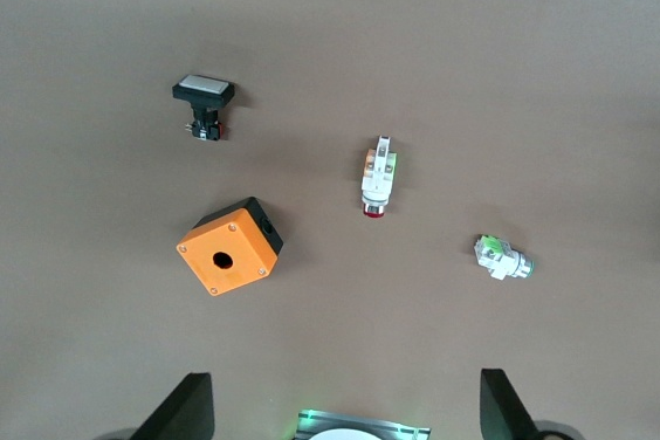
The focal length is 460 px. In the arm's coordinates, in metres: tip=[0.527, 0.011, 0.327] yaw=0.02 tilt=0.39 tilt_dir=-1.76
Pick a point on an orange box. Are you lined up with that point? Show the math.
Orange box: at (229, 251)
Where the gripper would land: (393, 119)
Gap right in the image ≈ -0.167 m
Gap up in the image ≈ -0.120 m
Image right, in the arm's axes = (cos(yaw), sin(yaw)) = (cos(0.02), sin(0.02)) = (1.000, 0.020)
Image up, in the arm's axes = (-sin(yaw), cos(yaw)) = (-0.020, 1.000)
Move = gap right × image right + gap up × image up = -0.167 × (1.000, 0.020) + (-0.120) × (-0.020, 1.000) = (-0.165, -0.123) m
New position = tip + move = (0.527, 0.011) + (-0.165, -0.123) = (0.362, -0.112) m
Length of the move = √((-0.165)² + (-0.123)²) = 0.206 m
Lined up (within 0.02 m)? 0.206 ≥ 0.02, so no
